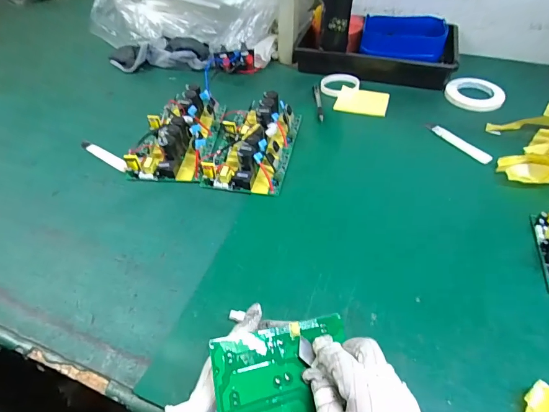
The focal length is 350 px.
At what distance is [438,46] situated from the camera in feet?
2.75

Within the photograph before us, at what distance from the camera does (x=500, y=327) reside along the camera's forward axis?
423 mm

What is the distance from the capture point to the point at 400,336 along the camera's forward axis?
16.40 inches

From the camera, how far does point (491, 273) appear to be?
0.48 metres

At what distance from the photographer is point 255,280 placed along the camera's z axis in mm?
470

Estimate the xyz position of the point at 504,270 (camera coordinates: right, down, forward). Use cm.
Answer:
(31.7, 8.9, 48.4)

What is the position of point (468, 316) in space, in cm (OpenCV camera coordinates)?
(23.9, 13.7, 43.4)

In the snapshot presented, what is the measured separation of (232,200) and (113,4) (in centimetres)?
86.8

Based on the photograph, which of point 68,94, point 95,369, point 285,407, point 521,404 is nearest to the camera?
point 285,407

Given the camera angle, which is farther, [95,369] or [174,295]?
[174,295]

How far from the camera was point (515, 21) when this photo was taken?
868 mm

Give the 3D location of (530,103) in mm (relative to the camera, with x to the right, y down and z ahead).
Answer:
(537, -214, 737)

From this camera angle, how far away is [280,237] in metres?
0.52

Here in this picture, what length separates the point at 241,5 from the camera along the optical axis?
2.858 ft

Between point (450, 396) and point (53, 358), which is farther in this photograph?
point (53, 358)

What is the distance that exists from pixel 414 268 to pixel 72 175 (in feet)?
1.97

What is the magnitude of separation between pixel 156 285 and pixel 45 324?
0.14 metres

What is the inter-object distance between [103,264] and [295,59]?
0.68m

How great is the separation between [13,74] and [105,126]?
384 millimetres

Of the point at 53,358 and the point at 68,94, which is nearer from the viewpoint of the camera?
the point at 53,358

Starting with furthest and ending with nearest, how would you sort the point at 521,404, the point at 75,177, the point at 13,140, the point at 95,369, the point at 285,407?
the point at 13,140 > the point at 75,177 > the point at 95,369 > the point at 521,404 > the point at 285,407

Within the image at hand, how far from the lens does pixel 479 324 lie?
0.43 meters

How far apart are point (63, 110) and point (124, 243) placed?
465 mm
